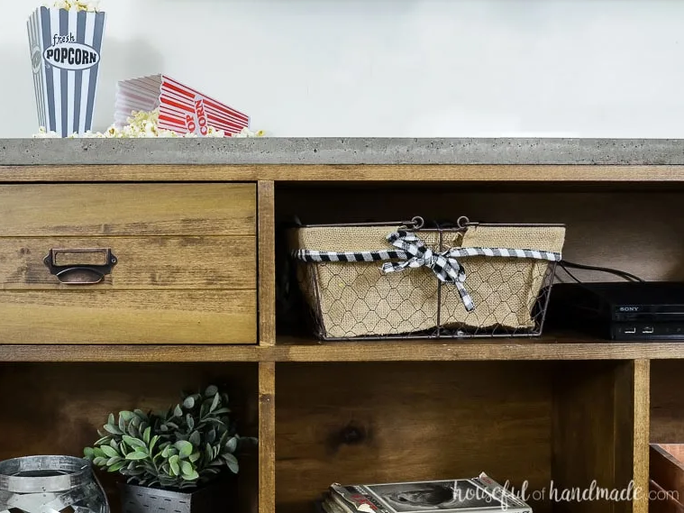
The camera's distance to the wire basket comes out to 1.3 metres.
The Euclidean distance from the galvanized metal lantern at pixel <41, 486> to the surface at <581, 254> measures 0.8 metres.
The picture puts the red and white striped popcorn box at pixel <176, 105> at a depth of 1.3 metres.
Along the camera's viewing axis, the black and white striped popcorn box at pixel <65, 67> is 1.3 metres out.
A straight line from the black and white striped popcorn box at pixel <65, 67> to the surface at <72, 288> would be 0.3 metres long.
